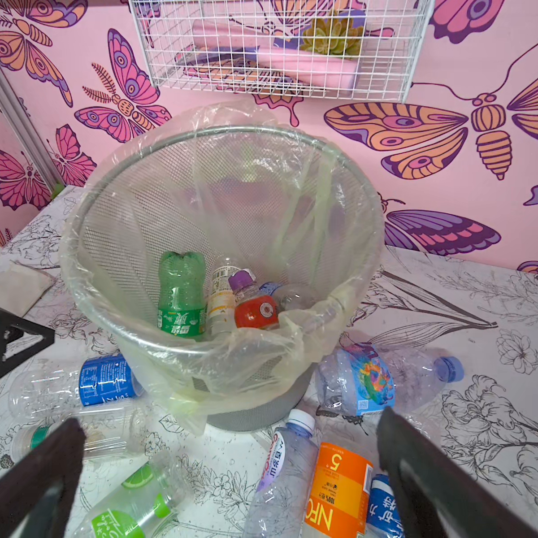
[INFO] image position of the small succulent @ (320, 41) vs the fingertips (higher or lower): Higher.
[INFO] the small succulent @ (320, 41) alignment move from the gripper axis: Right 8.6cm; up 13.7cm.
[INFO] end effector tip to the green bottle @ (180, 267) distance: 29.3cm.
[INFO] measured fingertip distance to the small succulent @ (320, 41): 33.8cm.
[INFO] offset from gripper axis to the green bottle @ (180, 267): Left 6.6cm; down 8.5cm.
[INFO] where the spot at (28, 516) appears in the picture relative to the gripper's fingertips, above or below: Below.
